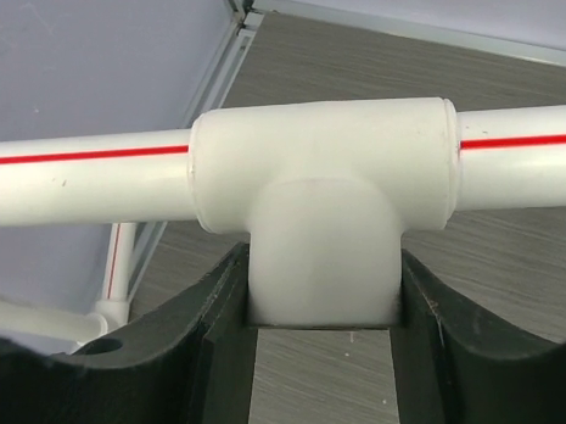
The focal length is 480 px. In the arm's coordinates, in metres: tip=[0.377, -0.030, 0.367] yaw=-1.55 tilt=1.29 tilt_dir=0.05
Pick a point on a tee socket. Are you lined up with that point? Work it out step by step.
Tee socket: at (324, 210)
Spot straight below the gripper: (322, 258)
Error right in the image ≈ 0.006 m
Error up in the image ≈ -0.002 m
Image right, in the arm's axes = (cos(yaw), sin(yaw)) = (cos(-1.55), sin(-1.55)) = (0.021, -1.000)
Image up, in the arm's axes = (-sin(yaw), cos(yaw)) = (1.000, 0.021)
Move = error right × image right + error up × image up = 0.006 × (0.021, -1.000) + (-0.002) × (1.000, 0.021) = (-0.002, -0.006) m
New position = tip + move = (0.377, -0.030) + (-0.002, -0.006) = (0.375, -0.036) m
Length of the move = √((-0.002)² + (-0.006)²) = 0.006 m
Lined up (within 0.02 m)? 0.006 < 0.02, so yes
